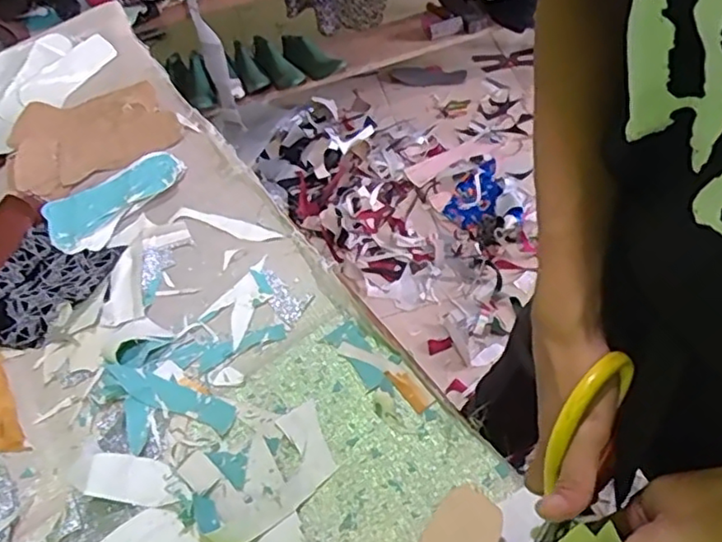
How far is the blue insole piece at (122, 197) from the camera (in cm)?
77.9
